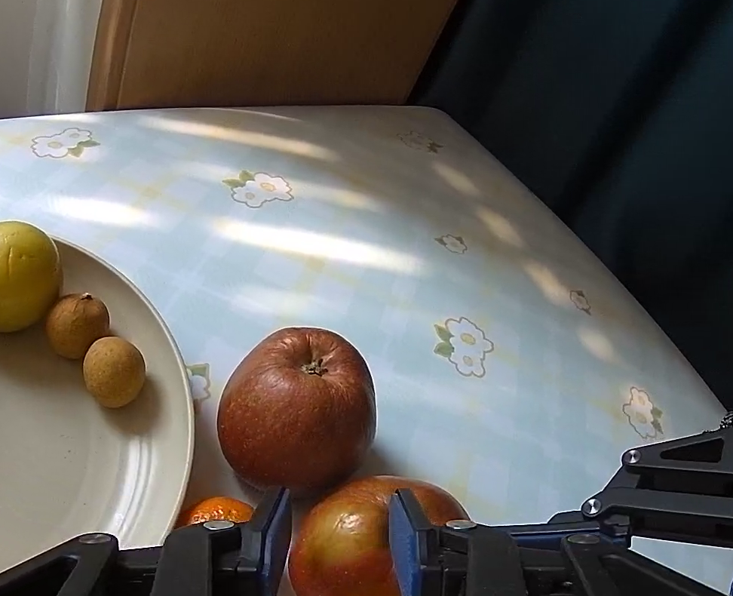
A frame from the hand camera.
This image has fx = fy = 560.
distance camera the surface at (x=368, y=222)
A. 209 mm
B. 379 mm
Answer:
B.
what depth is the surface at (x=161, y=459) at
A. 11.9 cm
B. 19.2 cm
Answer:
B.
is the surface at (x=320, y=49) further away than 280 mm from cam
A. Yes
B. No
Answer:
A.
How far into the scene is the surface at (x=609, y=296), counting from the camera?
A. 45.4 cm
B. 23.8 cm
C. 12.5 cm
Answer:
A.
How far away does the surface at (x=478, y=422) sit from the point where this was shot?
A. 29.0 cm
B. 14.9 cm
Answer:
A.
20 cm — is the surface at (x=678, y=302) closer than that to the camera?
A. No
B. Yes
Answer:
A.
